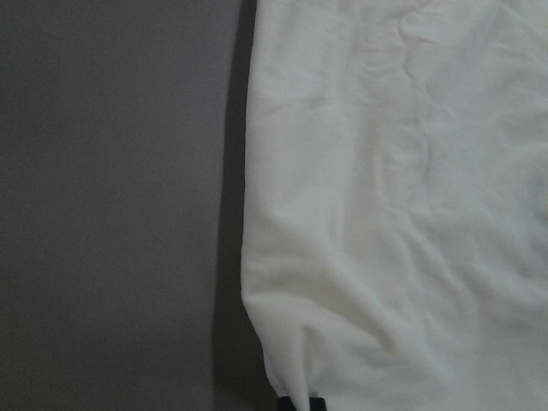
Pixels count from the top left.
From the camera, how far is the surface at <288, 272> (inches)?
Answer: Depth: 6.3 inches.
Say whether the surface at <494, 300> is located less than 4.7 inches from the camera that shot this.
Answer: no
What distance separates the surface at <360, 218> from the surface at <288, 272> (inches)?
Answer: I get 1.9 inches.
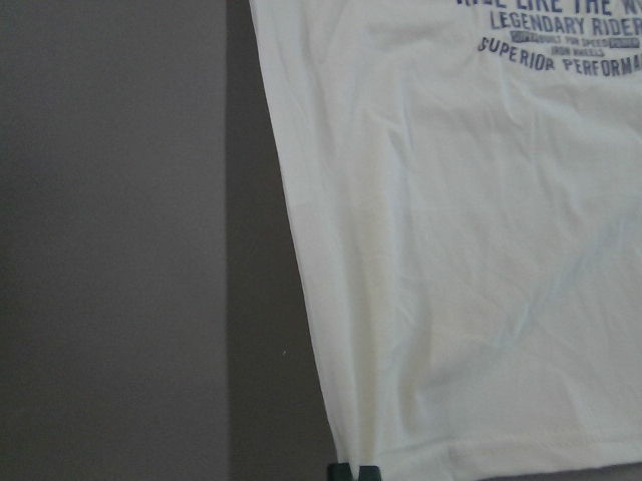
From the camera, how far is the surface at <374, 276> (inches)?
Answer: Depth: 8.6 inches.
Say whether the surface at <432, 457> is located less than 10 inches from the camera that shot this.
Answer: yes
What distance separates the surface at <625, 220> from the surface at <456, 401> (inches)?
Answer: I get 5.8 inches.
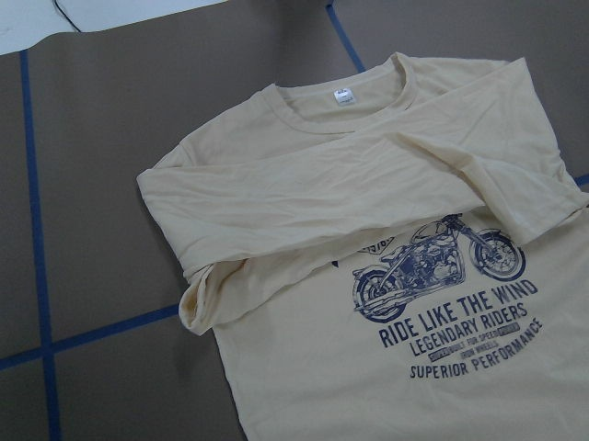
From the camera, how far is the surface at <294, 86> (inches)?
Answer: Depth: 20.3 inches.
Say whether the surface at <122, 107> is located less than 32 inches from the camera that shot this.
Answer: yes
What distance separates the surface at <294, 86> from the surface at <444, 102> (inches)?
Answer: I get 7.0 inches.
